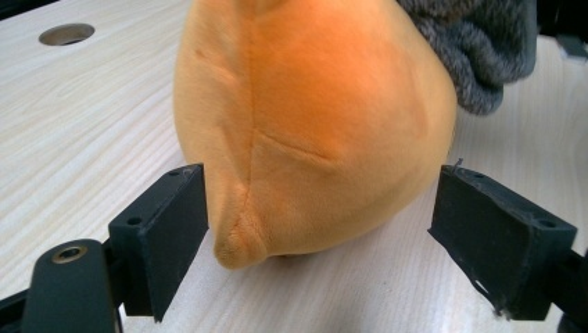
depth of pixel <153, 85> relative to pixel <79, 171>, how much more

Measured from the camera, pixel <153, 85> sits behind pixel <79, 171> by 6.2 centimetres.

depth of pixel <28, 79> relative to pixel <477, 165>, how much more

Measured from the camera, pixel <28, 79> sits behind pixel <477, 165> by 5.1 centimetres.

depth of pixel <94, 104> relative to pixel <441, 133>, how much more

Measured from the camera, pixel <94, 104> sits behind pixel <441, 133> by 11.2 centimetres.

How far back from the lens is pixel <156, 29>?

The picture puts pixel <156, 29> at a depth of 31.1 centimetres.

